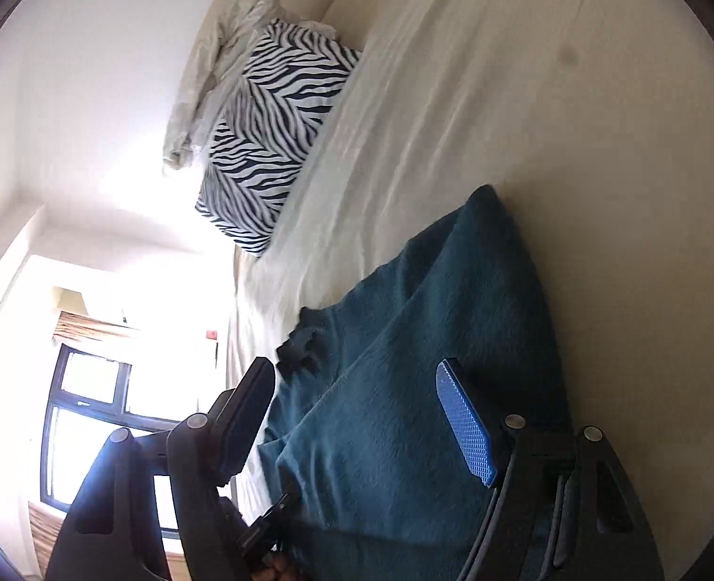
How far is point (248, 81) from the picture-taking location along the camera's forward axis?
540 millimetres

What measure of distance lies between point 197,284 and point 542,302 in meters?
2.74

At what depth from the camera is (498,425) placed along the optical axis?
72 mm

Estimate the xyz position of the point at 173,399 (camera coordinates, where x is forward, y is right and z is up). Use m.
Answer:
(2.329, -1.823, -1.100)

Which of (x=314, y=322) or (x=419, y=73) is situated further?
(x=314, y=322)

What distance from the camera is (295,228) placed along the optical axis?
0.59 meters

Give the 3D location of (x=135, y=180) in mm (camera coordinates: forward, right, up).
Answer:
(1682, -1753, 856)

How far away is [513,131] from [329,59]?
506 millimetres

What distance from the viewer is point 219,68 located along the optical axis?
55.3 centimetres

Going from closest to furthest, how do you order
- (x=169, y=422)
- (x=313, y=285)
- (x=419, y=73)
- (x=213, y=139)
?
1. (x=419, y=73)
2. (x=313, y=285)
3. (x=213, y=139)
4. (x=169, y=422)

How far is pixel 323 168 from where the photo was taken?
492 millimetres

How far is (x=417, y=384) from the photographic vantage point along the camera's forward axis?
0.549 feet

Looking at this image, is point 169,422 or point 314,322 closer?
point 314,322

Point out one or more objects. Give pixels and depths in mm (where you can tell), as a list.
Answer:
- window [88,430]
- sweater [433,313]: 166 mm

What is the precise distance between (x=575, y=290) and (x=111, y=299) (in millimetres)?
3203

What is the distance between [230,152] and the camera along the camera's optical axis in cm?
65.9

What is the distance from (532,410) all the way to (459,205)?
0.15 meters

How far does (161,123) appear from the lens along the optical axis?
1410mm
